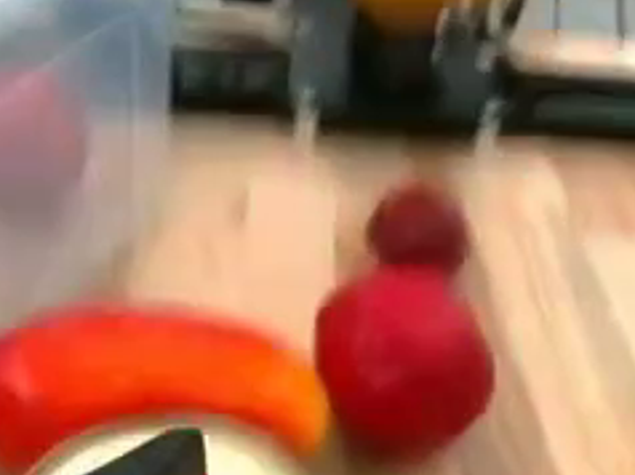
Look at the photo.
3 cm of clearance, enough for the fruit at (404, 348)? Nope
